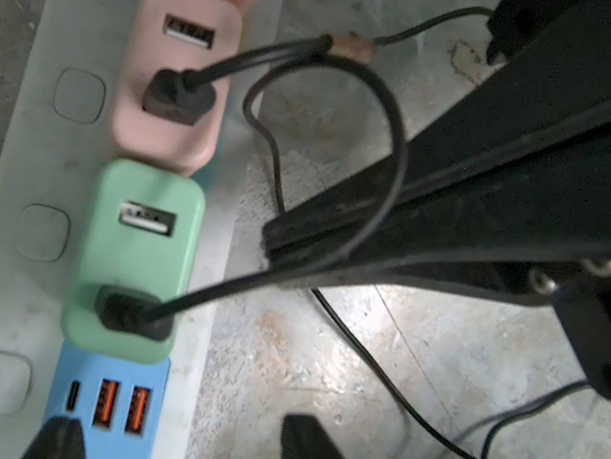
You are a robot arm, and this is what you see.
Question: What depth would a depth sensor at the camera report for the power strip at (27, 150)? In cm, please.
Answer: roughly 12.6 cm

Question: Point (318, 454) or point (491, 450): which one is farther away from the camera?
Answer: point (491, 450)

Question: Estimate the camera's range to point (71, 296). In cm, please.
Answer: roughly 9.8 cm

Question: Say the depth of point (71, 243). In cm, please.
Answer: roughly 13.2 cm

Question: Depth-wise, which is further back, point (404, 193) or point (403, 327)?
Answer: point (403, 327)

